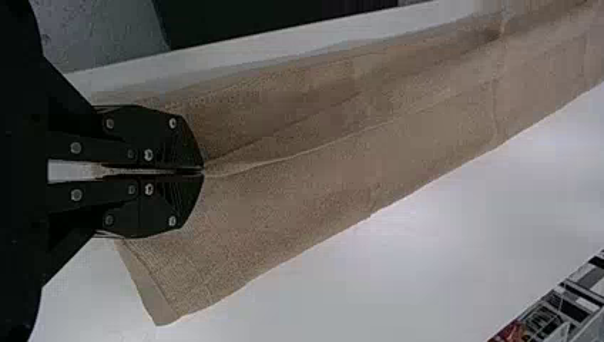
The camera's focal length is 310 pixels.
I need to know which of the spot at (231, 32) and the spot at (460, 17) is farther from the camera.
spot at (231, 32)
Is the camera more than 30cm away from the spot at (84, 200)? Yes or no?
no
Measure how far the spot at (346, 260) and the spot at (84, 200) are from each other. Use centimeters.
26.8
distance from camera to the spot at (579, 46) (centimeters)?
42.1
